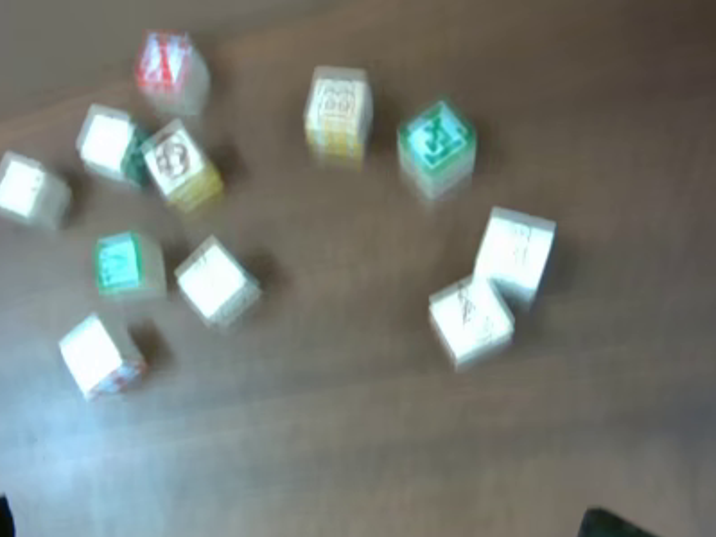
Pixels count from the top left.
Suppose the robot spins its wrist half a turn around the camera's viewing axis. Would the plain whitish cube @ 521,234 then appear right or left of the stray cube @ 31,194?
left

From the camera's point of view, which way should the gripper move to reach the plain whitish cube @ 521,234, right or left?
right

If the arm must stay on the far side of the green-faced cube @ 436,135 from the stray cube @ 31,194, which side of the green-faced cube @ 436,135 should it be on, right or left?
right

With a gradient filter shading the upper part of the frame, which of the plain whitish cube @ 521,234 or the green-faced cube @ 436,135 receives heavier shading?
the green-faced cube

